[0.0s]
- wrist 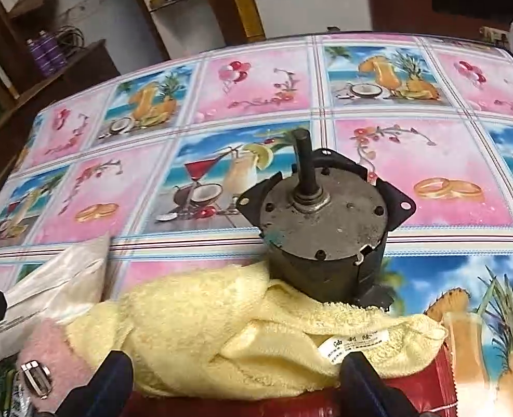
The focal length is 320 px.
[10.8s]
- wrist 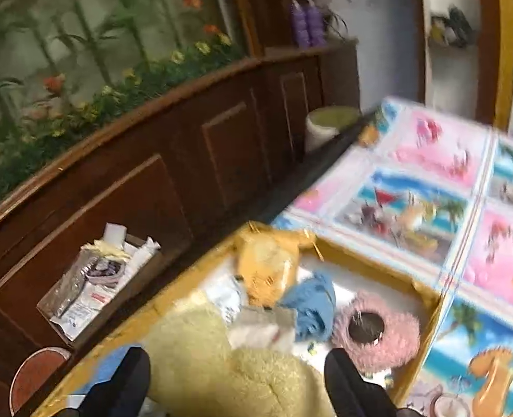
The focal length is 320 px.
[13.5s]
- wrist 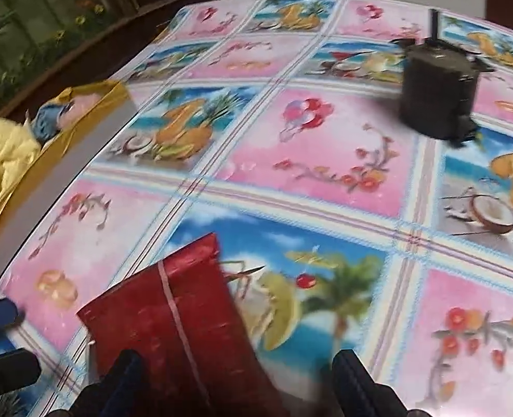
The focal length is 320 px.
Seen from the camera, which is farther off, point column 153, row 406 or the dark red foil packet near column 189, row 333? the dark red foil packet near column 189, row 333
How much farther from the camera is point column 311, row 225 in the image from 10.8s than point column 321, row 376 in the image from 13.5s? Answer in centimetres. 20.9cm
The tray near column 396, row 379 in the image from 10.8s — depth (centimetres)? about 16.2cm
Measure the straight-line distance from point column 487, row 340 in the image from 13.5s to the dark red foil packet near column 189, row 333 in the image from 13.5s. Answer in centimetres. about 14.4cm
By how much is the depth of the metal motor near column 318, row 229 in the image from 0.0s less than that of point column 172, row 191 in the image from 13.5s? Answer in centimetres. 9.3cm
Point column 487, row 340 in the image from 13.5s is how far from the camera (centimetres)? about 11.1cm
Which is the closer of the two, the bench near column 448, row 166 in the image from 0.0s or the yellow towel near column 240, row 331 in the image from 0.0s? the yellow towel
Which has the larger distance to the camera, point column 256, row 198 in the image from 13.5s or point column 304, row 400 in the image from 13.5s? point column 256, row 198 in the image from 13.5s
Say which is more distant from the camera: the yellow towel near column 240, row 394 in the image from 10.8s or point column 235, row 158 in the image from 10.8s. point column 235, row 158 in the image from 10.8s
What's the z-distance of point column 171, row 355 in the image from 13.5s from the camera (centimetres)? about 13.5cm
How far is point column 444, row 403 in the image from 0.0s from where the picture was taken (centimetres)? about 10.1cm
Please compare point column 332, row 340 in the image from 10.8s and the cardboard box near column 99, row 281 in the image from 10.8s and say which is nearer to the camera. point column 332, row 340 in the image from 10.8s
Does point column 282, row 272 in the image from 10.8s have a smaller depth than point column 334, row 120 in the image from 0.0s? yes
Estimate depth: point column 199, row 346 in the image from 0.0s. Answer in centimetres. about 11.6cm
